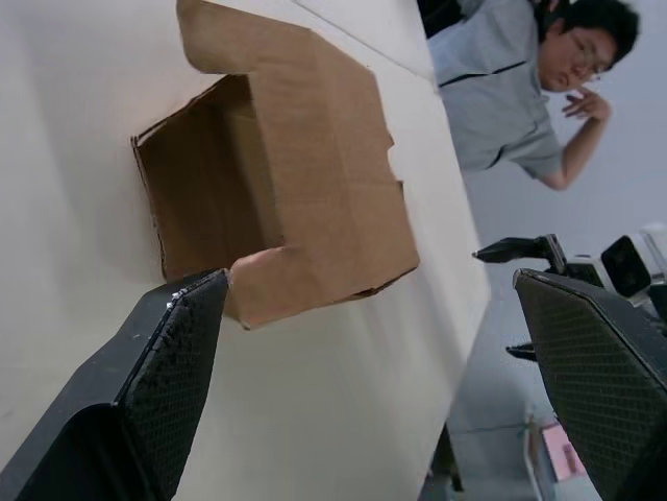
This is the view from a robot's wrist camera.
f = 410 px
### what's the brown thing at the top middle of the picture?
an open cardboard box

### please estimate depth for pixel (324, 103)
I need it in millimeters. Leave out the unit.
159

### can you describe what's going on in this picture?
an open brown cardboard box is lying on a white table, with dark gripper fingers reaching in from the bottom corners. the view is tilted, and a man in glasses and a grey shirt is at the upper right. part of another robotic device shows at the right edge.

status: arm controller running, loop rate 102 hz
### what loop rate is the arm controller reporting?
it's reporting a loop rate of 102 hz.

